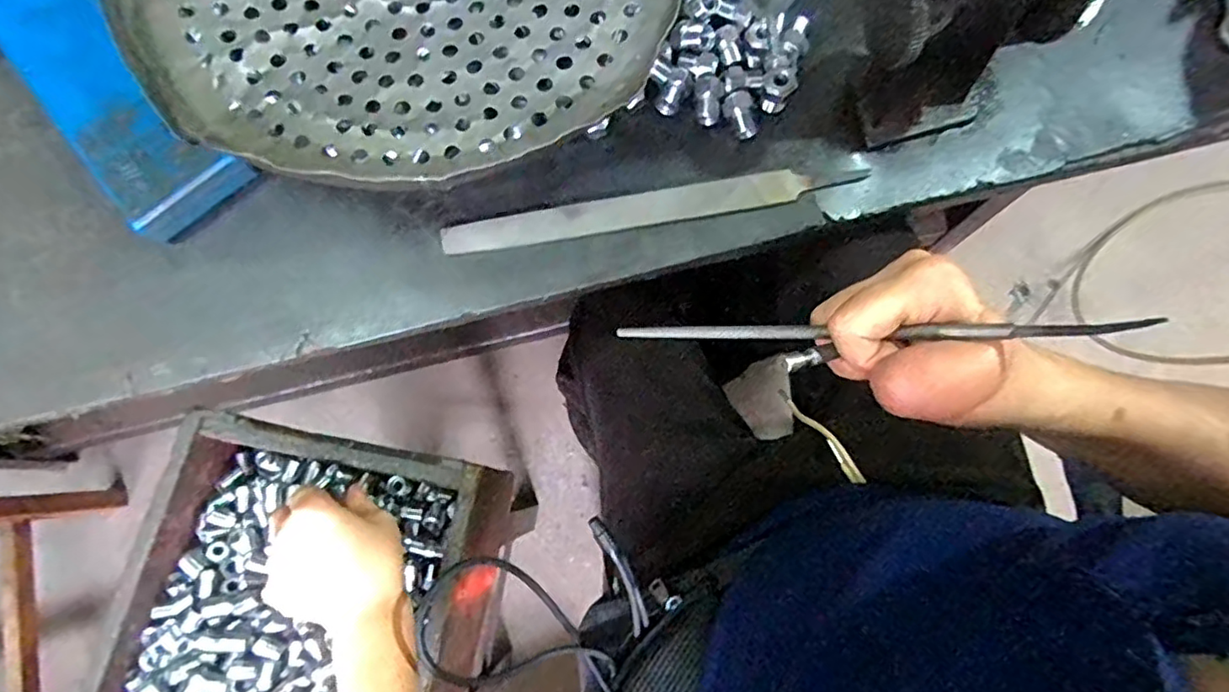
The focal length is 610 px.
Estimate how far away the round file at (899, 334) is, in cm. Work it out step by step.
Endpoints: (620, 338), (1148, 327)
True size ≈ 24.5 cm
Size in pixels = √((1148 - 620)² + (338 - 327)²) = 528 px
Distance = focal length × true size / size in pixels = 610 × 24.5 / 528 = 28.3 cm
